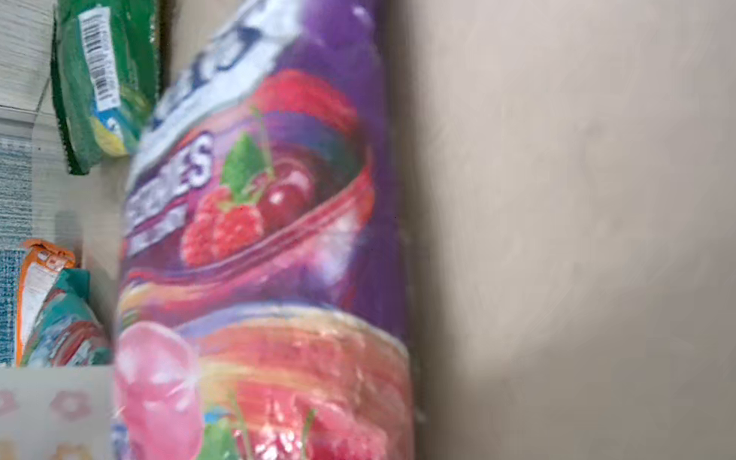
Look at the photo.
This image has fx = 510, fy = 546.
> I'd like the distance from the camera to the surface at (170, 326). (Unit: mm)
It's about 106 mm away.
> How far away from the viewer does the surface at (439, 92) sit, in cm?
Around 9.9 cm.
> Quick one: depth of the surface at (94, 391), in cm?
Depth: 18.9 cm.
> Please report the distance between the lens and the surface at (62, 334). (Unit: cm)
It's 27.0 cm away.
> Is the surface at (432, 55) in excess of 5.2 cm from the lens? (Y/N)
Y
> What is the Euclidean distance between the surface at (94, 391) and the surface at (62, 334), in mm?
approx 102 mm
